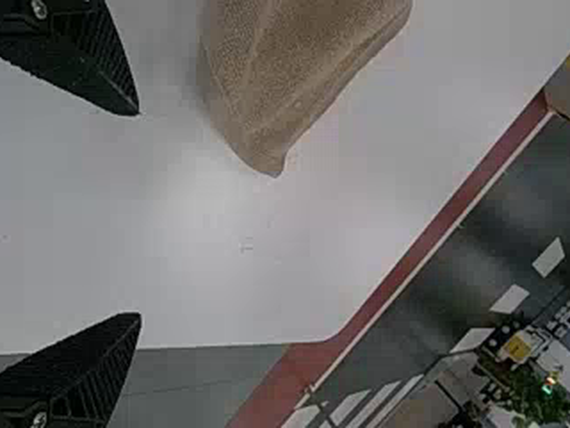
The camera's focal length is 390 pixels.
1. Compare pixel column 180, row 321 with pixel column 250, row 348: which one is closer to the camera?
pixel column 180, row 321
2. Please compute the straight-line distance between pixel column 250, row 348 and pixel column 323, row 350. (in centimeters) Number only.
89
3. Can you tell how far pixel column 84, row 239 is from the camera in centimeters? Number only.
29
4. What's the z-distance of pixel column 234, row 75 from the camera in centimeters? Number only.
27
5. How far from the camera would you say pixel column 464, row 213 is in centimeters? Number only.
289
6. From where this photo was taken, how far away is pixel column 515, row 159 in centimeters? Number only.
284
